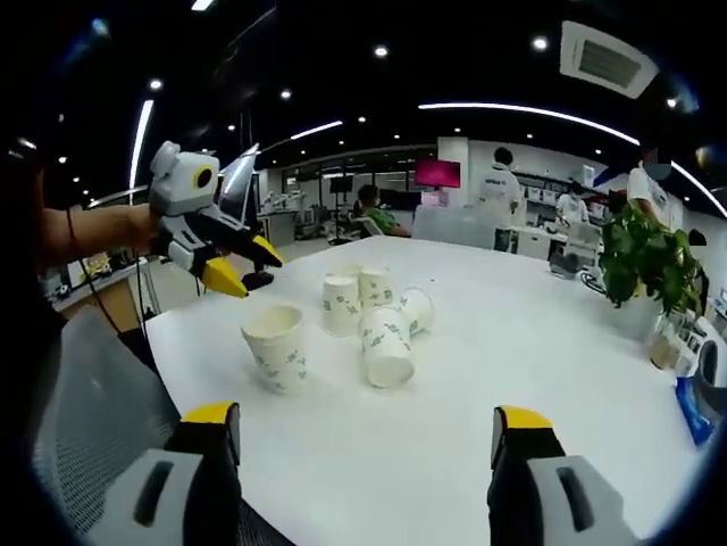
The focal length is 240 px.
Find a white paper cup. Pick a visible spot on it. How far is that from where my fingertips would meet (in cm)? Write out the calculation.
Where the fingertips would meet: at (384, 390), depth ≈ 12.8 cm
White paper cup: at (415, 304), depth ≈ 35.6 cm
Ahead = object depth - fingertip depth = 35.6 - 12.8 = 22.8 cm
Right of the fingertips ≈ 6.6 cm
Down from the fingertips ≈ -3.7 cm
Distance = √(ahead² + right² + down²) = √(22.8² + 6.6² + (-3.7)²) = 24.0 cm
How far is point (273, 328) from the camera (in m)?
0.270
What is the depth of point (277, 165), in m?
5.165
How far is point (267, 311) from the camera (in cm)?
27.3
